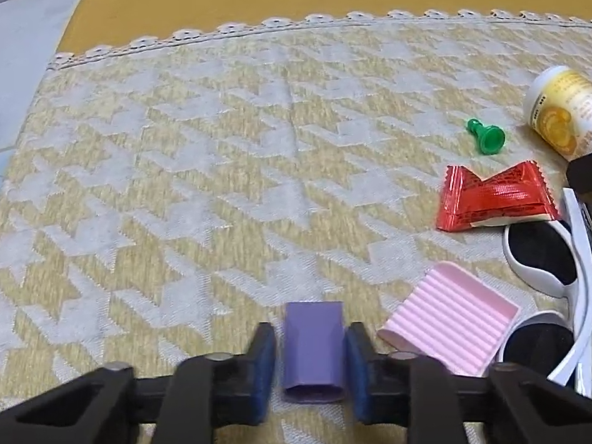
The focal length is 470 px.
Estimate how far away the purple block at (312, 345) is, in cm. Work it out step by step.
True size ≈ 3.6 cm
Endpoints: (312, 302), (314, 403)
Size in the image = √((314 - 312)² + (403 - 302)²) = 101 px
Depth = focal length · true size / size in the image = 470 · 3.6 / 101 = 16.8 cm
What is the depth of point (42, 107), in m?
0.273
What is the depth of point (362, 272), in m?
0.196
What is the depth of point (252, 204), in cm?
21.9
